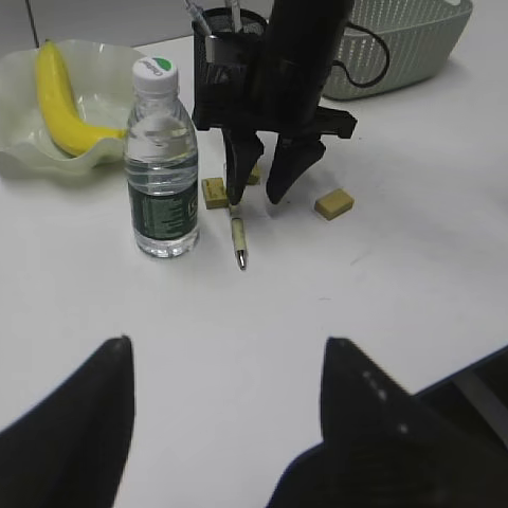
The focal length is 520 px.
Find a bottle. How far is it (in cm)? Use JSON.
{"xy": [159, 150], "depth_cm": 37.3}
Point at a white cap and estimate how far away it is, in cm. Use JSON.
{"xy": [155, 74], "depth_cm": 34.5}
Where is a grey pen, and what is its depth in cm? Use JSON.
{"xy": [237, 222], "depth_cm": 48.2}
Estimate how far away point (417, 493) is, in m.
0.07
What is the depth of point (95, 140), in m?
0.51
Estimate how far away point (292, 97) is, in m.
0.38
